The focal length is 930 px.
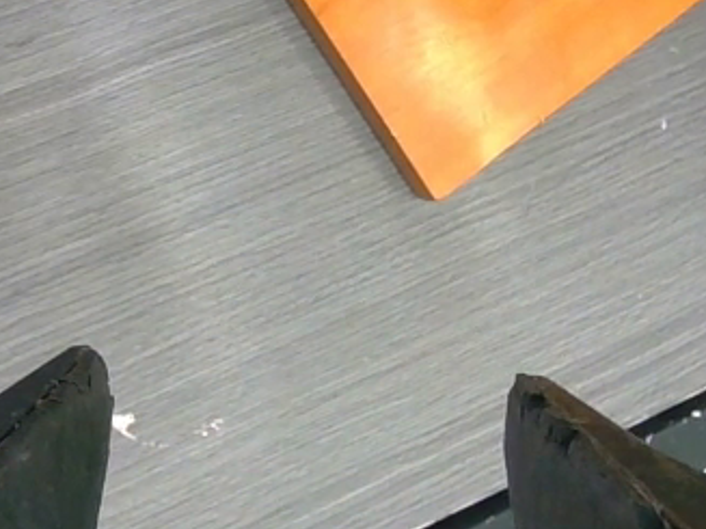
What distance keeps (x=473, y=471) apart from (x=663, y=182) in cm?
15.6

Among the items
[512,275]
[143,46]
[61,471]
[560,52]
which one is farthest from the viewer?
[512,275]

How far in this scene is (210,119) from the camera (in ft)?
1.187

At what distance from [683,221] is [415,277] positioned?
0.436 feet

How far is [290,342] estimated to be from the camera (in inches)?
15.07

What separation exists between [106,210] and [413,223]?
12.5 centimetres

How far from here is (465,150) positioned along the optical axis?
0.374 meters

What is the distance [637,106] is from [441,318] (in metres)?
0.130

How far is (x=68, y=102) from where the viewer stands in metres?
0.345

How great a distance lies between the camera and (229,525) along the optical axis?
0.385 metres

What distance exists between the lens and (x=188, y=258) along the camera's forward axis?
1.200 feet

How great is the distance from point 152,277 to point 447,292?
125 mm

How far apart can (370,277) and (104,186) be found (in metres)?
0.114

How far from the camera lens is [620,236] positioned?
423mm

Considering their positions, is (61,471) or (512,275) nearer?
(61,471)

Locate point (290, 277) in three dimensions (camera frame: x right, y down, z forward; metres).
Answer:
(-0.026, 0.005, 0.379)

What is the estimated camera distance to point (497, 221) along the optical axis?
404 millimetres

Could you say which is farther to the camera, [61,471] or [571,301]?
[571,301]

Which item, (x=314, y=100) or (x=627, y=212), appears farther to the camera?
(x=627, y=212)

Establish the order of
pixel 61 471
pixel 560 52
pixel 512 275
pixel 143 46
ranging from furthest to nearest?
1. pixel 512 275
2. pixel 560 52
3. pixel 143 46
4. pixel 61 471

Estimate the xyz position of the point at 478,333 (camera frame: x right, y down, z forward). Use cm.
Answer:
(5.4, 3.0, 40.8)

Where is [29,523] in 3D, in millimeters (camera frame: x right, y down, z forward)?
(-38, 30, 107)

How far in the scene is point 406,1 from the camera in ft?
1.175
